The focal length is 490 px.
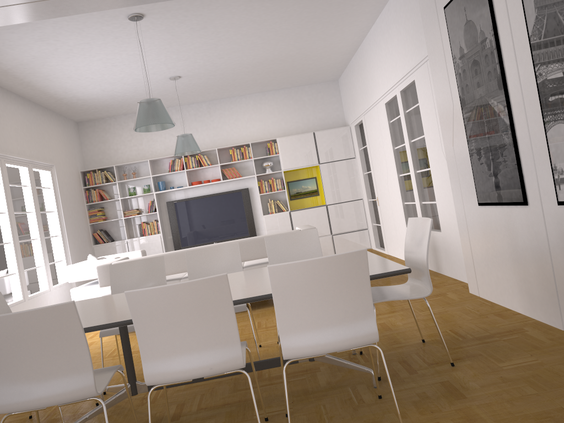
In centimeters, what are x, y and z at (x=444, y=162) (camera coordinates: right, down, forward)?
(177, -43, 534)

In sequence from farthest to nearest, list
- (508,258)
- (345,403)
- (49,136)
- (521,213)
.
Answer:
1. (49,136)
2. (508,258)
3. (521,213)
4. (345,403)

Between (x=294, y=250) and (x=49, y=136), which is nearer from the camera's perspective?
(x=294, y=250)

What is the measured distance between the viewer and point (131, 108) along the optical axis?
942cm

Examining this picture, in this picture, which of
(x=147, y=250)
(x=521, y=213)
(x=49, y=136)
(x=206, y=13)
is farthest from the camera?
(x=147, y=250)

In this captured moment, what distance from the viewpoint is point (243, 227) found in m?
9.79

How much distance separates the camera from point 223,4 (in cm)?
545

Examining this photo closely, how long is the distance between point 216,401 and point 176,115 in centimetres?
759

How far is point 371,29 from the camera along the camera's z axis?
7.17 m

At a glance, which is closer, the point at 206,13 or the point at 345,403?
the point at 345,403

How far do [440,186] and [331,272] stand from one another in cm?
369

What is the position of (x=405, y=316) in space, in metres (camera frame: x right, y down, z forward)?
(1.11, 1.04, 4.41)

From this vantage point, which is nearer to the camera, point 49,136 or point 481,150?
point 481,150

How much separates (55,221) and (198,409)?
598cm

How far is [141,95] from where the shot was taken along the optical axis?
8.64m

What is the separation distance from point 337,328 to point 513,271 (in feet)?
7.38

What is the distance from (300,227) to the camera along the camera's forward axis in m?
6.17

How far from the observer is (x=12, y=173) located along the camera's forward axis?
691 cm

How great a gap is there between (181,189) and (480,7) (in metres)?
7.10

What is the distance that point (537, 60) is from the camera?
3.10m

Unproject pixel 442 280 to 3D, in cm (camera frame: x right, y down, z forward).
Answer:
(185, 91, 563)

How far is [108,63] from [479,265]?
5.37 metres

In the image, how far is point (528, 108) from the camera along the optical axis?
332 cm
